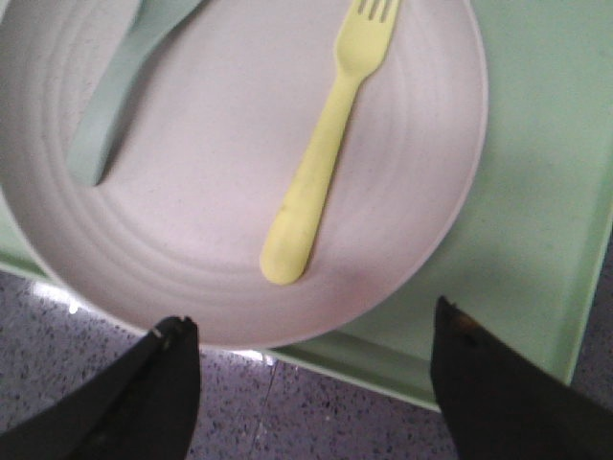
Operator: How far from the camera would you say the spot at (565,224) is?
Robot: 10 in
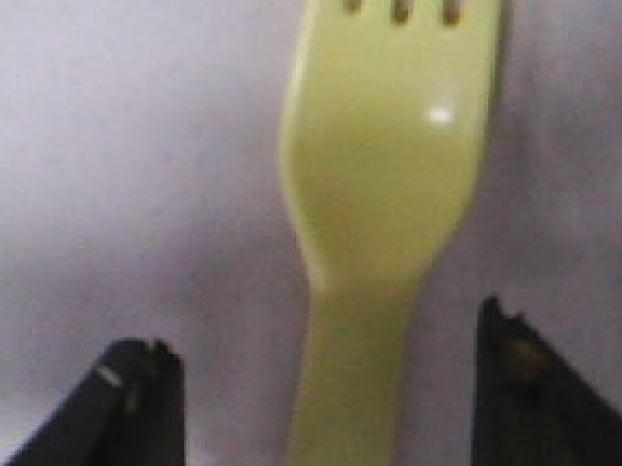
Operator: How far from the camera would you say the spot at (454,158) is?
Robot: 5 in
